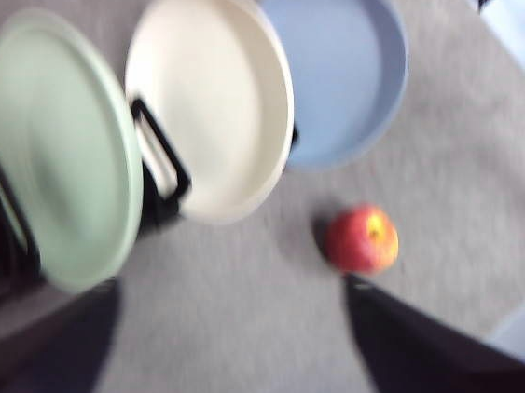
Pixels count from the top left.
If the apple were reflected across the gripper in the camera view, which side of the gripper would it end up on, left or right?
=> left
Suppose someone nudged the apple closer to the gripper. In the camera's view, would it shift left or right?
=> left
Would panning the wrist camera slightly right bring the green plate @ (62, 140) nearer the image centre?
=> no
